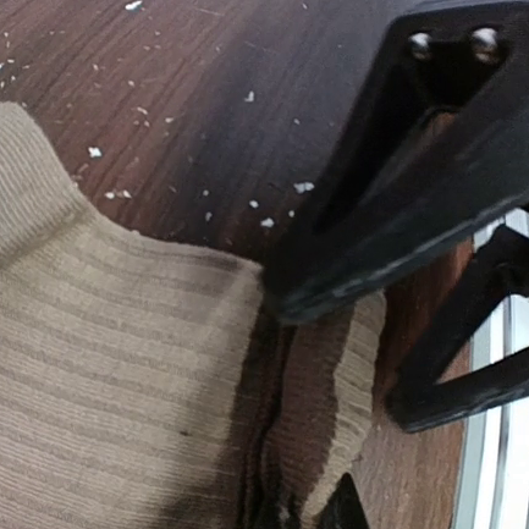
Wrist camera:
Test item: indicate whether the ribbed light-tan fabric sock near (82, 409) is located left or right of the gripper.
Left.

